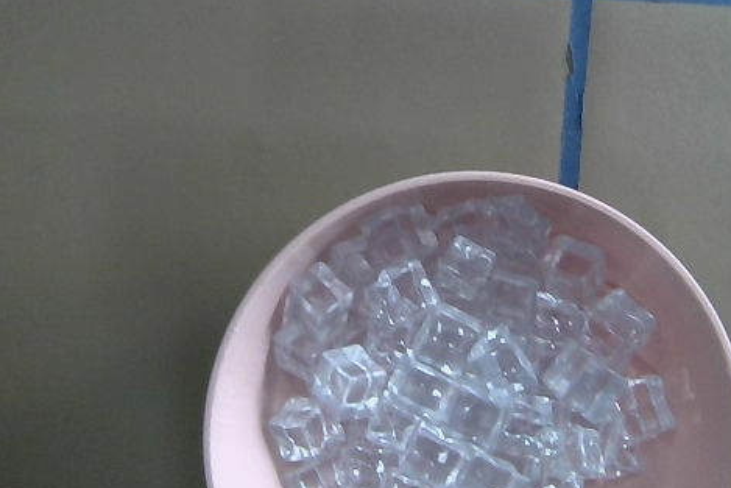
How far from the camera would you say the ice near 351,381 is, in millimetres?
307
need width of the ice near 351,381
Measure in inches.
1.2
